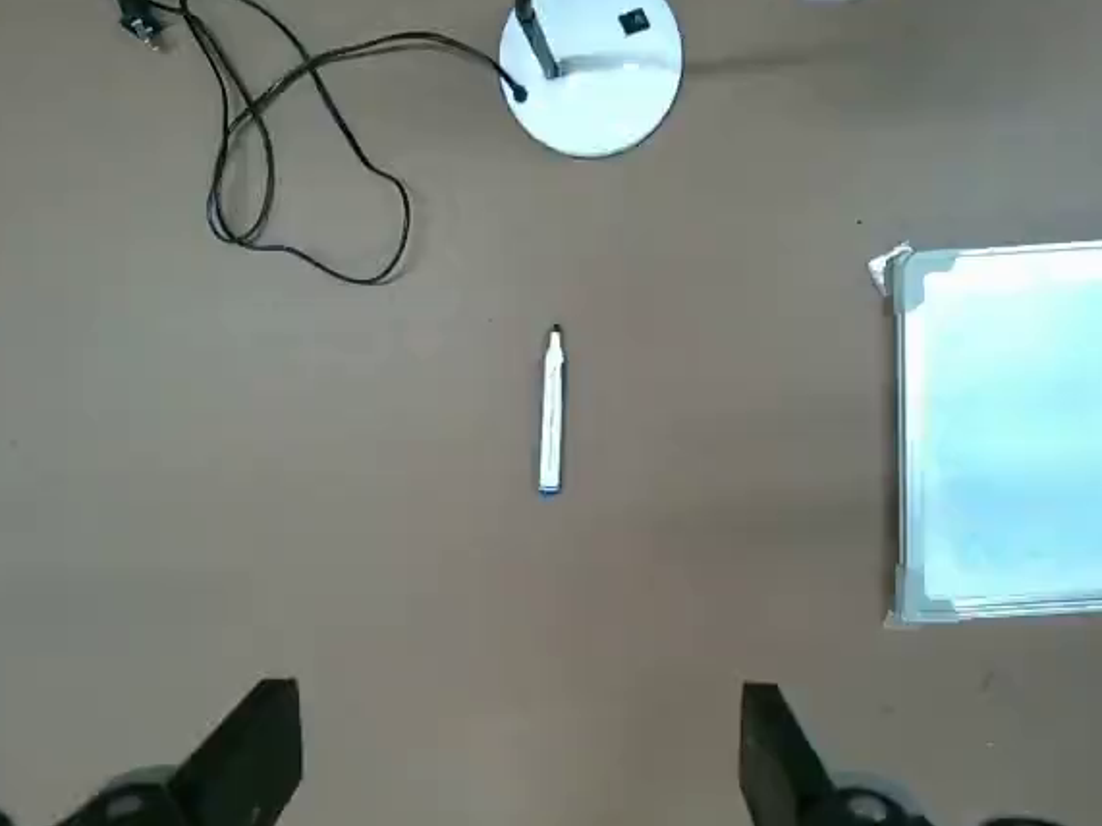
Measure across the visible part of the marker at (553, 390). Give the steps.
Physical size ≈ 13.6 cm
Edge pixels: (549, 495), (556, 325)
Size in the image = √((556 − 549)² + (495 − 325)²) = 170 px
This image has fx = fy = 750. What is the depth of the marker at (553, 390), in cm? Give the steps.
Depth = focal length × physical size ÷ size in the image = 750 × 13.6 ÷ 170 = 60.0 cm
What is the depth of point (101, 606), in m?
0.64
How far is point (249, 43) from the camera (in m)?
0.58
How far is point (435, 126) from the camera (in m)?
0.59
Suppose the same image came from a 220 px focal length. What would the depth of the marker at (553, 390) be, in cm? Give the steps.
Depth = focal length × physical size ÷ size in the image = 220 × 13.6 ÷ 170 = 17.6 cm
